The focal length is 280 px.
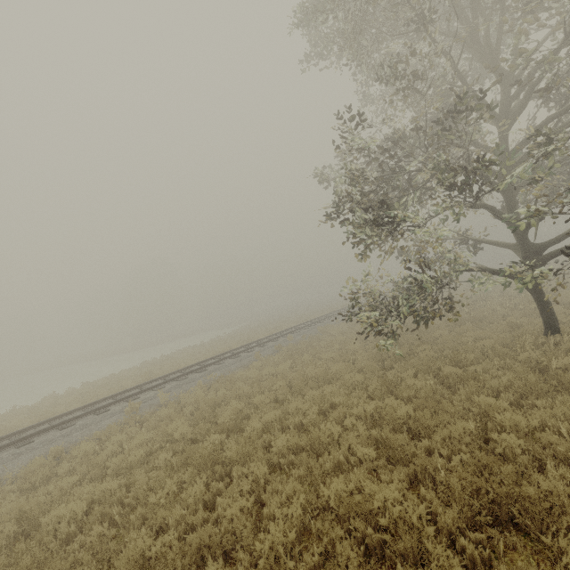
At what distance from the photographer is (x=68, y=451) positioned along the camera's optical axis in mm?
9422

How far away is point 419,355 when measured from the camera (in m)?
11.1

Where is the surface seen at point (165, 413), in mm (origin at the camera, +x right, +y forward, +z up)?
(-4446, 10578, -4777)

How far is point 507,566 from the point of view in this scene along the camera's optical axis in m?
3.45

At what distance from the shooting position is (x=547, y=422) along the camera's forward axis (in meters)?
5.41

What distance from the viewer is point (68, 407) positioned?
15.6 meters

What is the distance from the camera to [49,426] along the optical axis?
1078 cm

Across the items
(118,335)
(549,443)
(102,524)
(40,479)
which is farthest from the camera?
(118,335)

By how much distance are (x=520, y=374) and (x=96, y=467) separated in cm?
1147

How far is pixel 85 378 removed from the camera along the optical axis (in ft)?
105

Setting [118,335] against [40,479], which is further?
[118,335]

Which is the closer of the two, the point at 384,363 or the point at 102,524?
the point at 102,524

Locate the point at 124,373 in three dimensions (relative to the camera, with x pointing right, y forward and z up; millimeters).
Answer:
(-12735, 22578, -7020)

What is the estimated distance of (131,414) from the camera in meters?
11.0

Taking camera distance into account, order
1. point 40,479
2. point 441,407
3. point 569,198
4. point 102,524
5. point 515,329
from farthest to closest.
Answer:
point 569,198
point 515,329
point 40,479
point 441,407
point 102,524

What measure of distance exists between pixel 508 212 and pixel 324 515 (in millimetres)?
10398

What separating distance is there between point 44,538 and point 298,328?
18.8 m

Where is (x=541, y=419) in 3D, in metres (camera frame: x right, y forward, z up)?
(4.96, 5.50, -2.60)

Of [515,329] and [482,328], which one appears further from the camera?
[482,328]

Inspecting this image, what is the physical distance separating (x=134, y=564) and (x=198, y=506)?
125 centimetres
